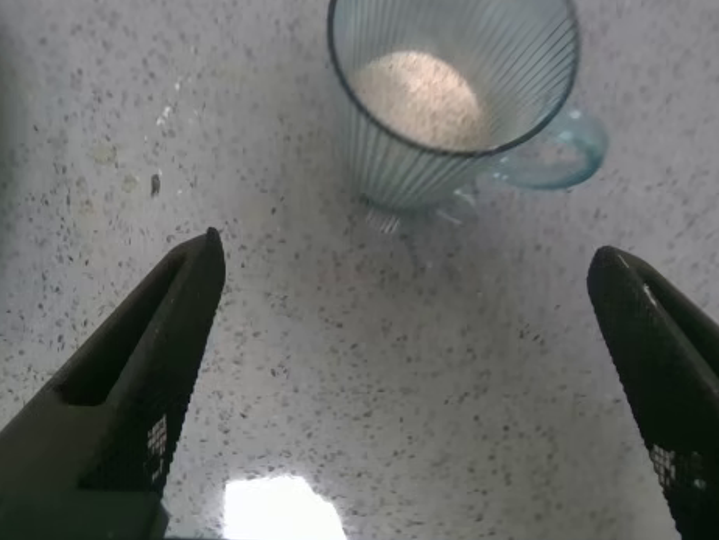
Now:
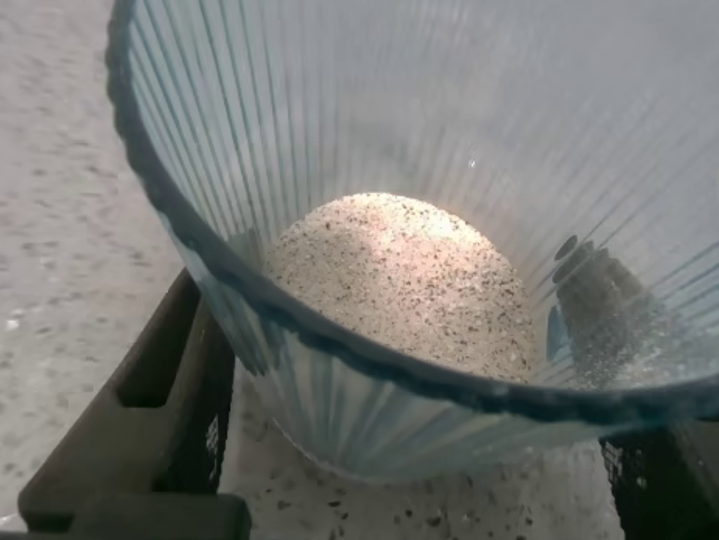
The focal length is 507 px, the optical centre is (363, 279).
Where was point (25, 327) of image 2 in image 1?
[184, 89]
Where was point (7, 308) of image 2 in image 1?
[174, 76]
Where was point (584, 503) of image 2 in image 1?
[494, 247]
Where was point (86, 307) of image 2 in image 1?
[218, 82]
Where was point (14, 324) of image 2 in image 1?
[178, 86]
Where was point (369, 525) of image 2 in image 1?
[366, 231]
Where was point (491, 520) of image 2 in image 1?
[435, 243]
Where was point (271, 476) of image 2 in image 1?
[316, 197]
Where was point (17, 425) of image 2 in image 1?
[183, 145]
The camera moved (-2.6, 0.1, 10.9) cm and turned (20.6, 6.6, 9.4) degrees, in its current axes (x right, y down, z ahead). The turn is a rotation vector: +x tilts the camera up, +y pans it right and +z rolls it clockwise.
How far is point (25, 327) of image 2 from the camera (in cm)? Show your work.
In image 1: (184, 89)
Lens distortion: small
Corrected for the turn = (184, 89) rotated by (-20.6, -6.6, -9.4) degrees = (113, 310)
Parallax in x = 113 - 25 = 88 px
Pixels from centre = 113 - 363 = -250 px
Depth = (focal length * move right - pixels from centre * move ahead) / parallax = (507 * (-2.6) - (-250) * 10.9) / 88 = (-1318.2 - (-2725)) / 88 = 1406.8 / 88 = 16.0 cm
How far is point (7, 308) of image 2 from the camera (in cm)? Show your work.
In image 1: (174, 76)
Lens distortion: small
Corrected for the turn = (174, 76) rotated by (-20.6, -6.6, -9.4) degrees = (103, 300)
Parallax in x = 103 - 7 = 96 px
Pixels from centre = 103 - 363 = -260 px
Depth = (focal length * move right - pixels from centre * move ahead) / parallax = (507 * (-2.6) - (-260) * 10.9) / 96 = (-1318.2 - (-2834)) / 96 = 1515.8 / 96 = 15.8 cm
